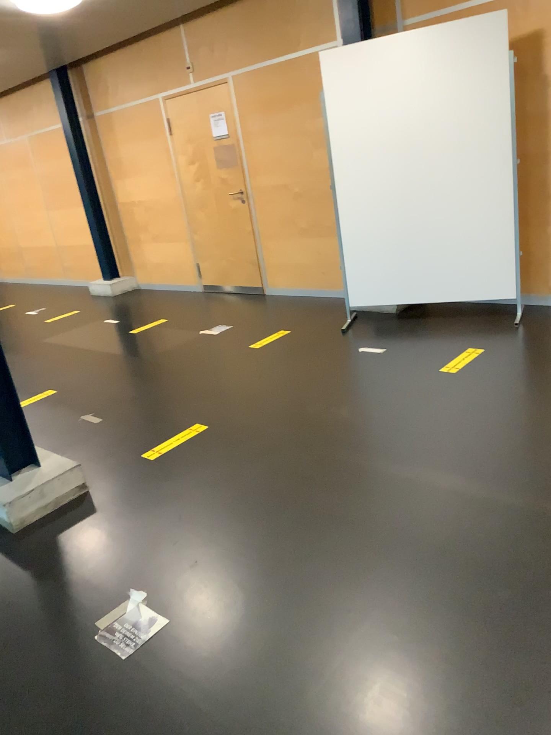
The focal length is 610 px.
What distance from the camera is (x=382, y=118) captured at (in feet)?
13.6

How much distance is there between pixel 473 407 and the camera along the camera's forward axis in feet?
10.2

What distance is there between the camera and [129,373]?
4500 millimetres

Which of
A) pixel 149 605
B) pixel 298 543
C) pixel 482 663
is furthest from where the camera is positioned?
pixel 298 543

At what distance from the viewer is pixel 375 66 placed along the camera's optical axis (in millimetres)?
4027

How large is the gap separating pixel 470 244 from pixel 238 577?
3.01m

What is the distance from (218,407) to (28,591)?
1588mm

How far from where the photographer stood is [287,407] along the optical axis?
3471 mm

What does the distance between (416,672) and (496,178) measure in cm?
331

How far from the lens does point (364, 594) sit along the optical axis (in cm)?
196

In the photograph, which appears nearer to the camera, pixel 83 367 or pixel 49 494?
pixel 49 494

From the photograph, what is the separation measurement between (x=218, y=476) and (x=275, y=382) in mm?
1131

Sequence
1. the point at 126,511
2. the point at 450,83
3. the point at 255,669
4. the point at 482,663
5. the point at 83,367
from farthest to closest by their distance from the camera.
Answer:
the point at 83,367 → the point at 450,83 → the point at 126,511 → the point at 255,669 → the point at 482,663

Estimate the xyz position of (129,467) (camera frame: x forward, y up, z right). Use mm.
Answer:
(3090, -551, -736)

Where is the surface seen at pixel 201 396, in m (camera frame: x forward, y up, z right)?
(3.85, -0.23, -0.46)

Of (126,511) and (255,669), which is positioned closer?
(255,669)

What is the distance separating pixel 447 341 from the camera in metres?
4.09

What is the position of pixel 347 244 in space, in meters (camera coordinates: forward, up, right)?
(4.57, 0.87, 0.55)

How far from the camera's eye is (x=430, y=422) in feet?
9.92

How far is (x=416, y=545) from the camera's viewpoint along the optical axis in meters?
2.14

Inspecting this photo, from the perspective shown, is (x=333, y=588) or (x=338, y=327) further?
(x=338, y=327)

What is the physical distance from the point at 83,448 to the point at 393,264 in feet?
8.35

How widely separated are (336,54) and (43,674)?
3.92 metres
